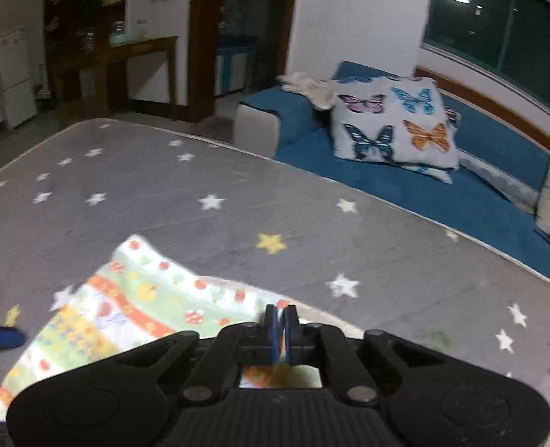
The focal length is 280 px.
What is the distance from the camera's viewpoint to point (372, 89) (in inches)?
46.78

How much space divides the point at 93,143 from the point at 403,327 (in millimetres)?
506

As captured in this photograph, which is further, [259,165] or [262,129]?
[262,129]

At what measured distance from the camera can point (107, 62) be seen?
1.398 meters

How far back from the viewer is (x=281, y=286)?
215 millimetres

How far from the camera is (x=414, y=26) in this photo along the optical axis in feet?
3.845

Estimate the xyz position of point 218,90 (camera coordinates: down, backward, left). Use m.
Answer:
(-1.448, -2.750, 0.615)

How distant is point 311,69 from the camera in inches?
63.28

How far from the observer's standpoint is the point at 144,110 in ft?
7.860

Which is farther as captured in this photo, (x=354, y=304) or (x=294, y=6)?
(x=294, y=6)

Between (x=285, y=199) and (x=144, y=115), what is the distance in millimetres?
2657

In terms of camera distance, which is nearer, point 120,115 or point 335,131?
point 335,131

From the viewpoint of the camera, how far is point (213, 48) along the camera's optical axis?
203.5 cm

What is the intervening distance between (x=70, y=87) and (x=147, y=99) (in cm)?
179.1

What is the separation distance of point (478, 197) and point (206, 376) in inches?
57.29

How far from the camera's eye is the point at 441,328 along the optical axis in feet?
0.629

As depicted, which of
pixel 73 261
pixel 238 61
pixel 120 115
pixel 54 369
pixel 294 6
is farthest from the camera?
pixel 238 61

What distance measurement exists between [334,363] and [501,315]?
0.848ft

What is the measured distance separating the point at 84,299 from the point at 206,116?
8.172 feet

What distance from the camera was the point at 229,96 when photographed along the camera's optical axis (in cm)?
295.6

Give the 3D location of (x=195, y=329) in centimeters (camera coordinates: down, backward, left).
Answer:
(7.3, -17.9, 5.6)

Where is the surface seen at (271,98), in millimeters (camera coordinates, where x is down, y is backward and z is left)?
(-516, -1069, 17)

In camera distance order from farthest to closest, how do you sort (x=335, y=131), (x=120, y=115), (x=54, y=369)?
(x=120, y=115)
(x=335, y=131)
(x=54, y=369)
